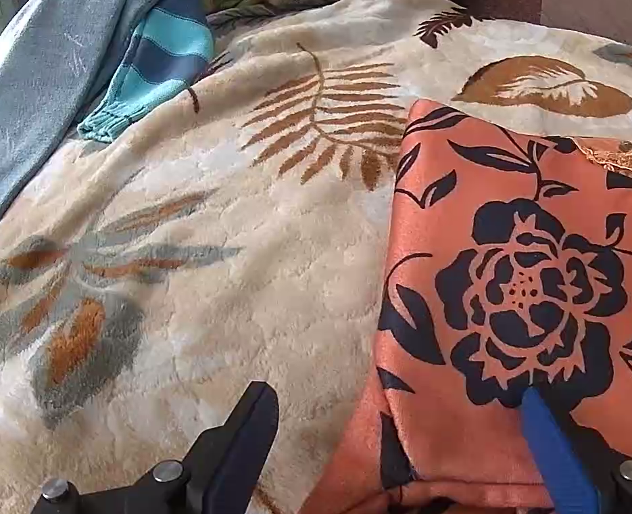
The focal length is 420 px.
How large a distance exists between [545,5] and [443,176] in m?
0.37

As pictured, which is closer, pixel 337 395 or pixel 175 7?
pixel 337 395

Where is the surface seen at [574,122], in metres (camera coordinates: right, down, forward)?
(0.177, -0.099, 0.240)

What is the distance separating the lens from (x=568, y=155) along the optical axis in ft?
0.62

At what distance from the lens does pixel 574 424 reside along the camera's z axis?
7.9 centimetres

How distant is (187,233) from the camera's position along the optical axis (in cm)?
19.5

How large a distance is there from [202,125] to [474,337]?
22.1 cm

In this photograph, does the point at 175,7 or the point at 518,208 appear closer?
the point at 518,208

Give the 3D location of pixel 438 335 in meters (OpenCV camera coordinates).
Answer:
(0.037, 0.024, 0.121)

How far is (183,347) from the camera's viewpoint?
0.498ft

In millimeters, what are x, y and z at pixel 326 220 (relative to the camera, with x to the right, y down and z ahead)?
(5, -16, 190)

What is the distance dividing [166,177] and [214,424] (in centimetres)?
15.1

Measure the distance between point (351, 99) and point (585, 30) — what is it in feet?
1.03

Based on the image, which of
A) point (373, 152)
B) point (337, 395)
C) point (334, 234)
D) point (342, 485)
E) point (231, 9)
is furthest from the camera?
point (231, 9)

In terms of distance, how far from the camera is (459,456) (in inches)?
3.90

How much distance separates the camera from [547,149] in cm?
17.8

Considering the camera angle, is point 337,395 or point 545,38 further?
point 545,38

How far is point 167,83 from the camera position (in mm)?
301

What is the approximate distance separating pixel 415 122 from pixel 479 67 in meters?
0.17

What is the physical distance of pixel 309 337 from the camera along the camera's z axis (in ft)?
0.50

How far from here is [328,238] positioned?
18.3cm

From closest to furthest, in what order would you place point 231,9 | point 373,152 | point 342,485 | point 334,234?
point 342,485 → point 334,234 → point 373,152 → point 231,9

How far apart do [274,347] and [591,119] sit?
268 millimetres
